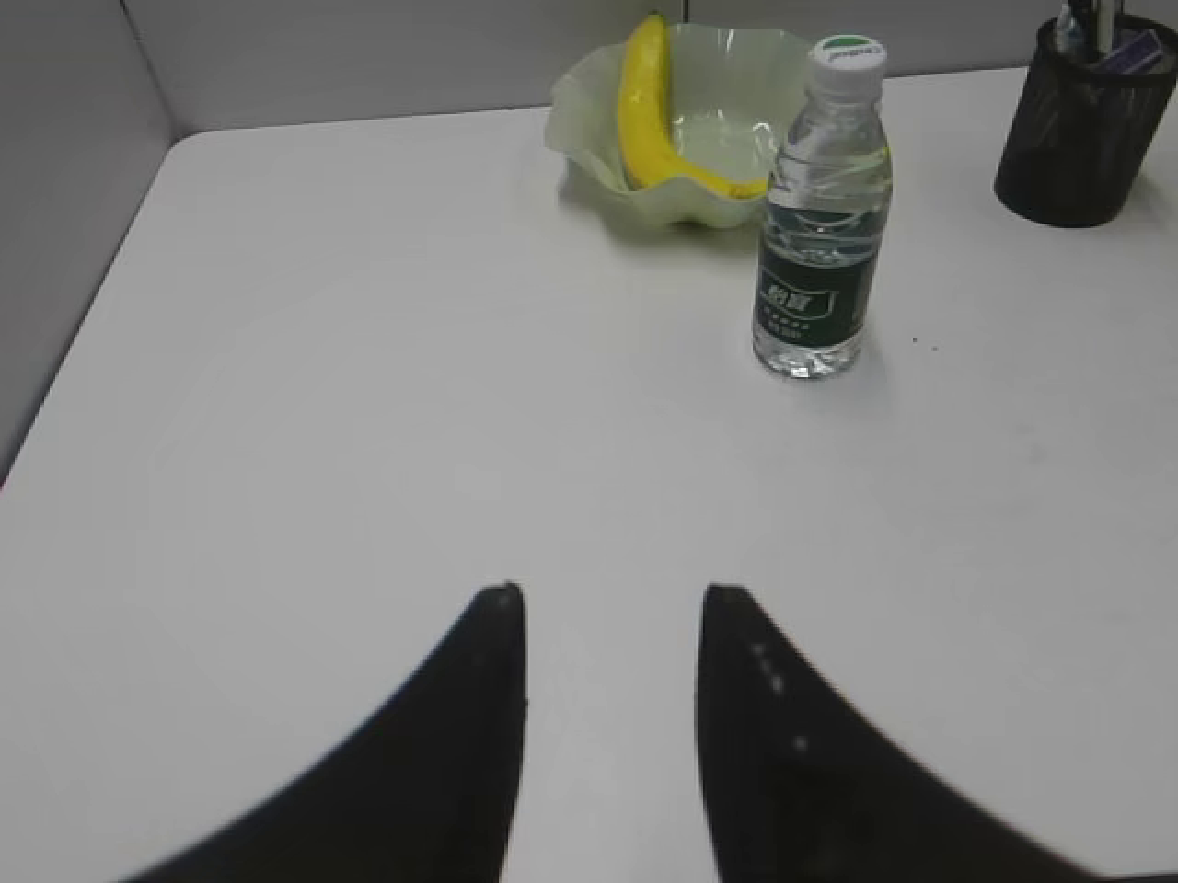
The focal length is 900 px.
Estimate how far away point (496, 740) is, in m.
0.094
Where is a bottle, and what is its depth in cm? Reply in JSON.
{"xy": [832, 170], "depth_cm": 39.8}
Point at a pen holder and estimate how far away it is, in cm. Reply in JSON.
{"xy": [1086, 124], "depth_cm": 52.1}
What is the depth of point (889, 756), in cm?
7.9
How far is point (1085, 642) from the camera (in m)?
0.375
